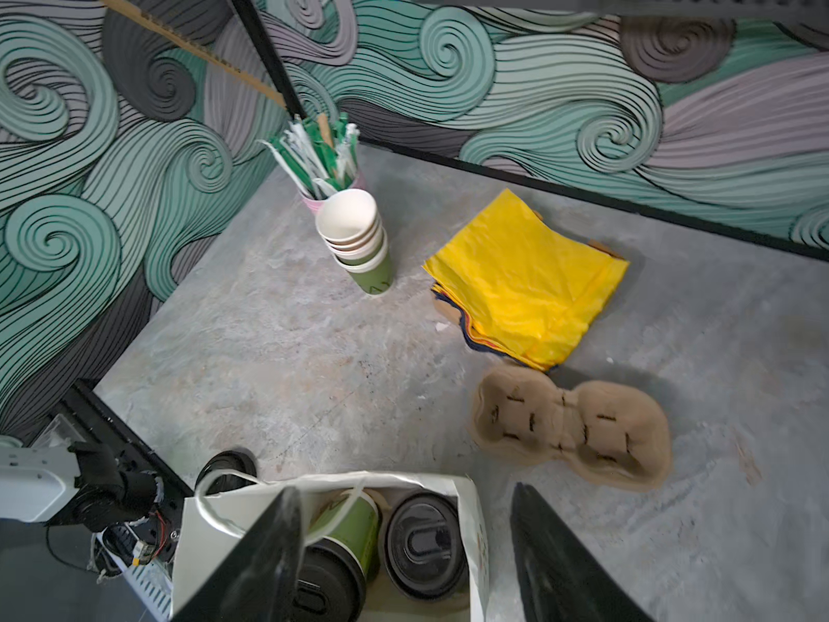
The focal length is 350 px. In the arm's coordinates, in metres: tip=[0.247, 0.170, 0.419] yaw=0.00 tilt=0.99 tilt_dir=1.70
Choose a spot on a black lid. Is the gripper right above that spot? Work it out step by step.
Black lid: pixel (423, 551)
Going straight down, the gripper lands at: (455, 518)
Error right in the picture ≈ -0.034 m
Error up in the picture ≈ -0.027 m
Picture right, in the arm's axes = (cos(yaw), sin(yaw)) = (cos(0.00), sin(0.00)) = (1.000, 0.000)
Picture up, in the arm's axes = (-sin(yaw), cos(yaw)) = (0.000, 1.000)
Move = error right × picture right + error up × picture up = -0.034 × (1.000, 0.000) + (-0.027) × (0.000, 1.000) = (-0.034, -0.027) m
Target = tip + move = (0.247, 0.170) + (-0.034, -0.027) = (0.213, 0.143) m
Distance to move = √((-0.034)² + (-0.027)²) = 0.043 m
Lined up (within 0.02 m)? 0.043 ≥ 0.02, so no
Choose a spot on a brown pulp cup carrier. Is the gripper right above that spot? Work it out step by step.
Brown pulp cup carrier: pixel (599, 426)
Going straight down, the gripper lands at: (455, 518)
Error right in the picture ≈ 0.179 m
Error up in the picture ≈ 0.096 m
Picture right, in the arm's axes = (cos(yaw), sin(yaw)) = (cos(0.00), sin(0.00)) = (1.000, 0.000)
Picture up, in the arm's axes = (-sin(yaw), cos(yaw)) = (0.000, 1.000)
Move = error right × picture right + error up × picture up = 0.179 × (1.000, 0.000) + 0.096 × (0.000, 1.000) = (0.179, 0.096) m
Target = tip + move = (0.247, 0.170) + (0.179, 0.096) = (0.426, 0.266) m
Distance to move = √(0.179² + 0.096²) = 0.203 m
Lined up (within 0.02 m)? 0.203 ≥ 0.02, so no
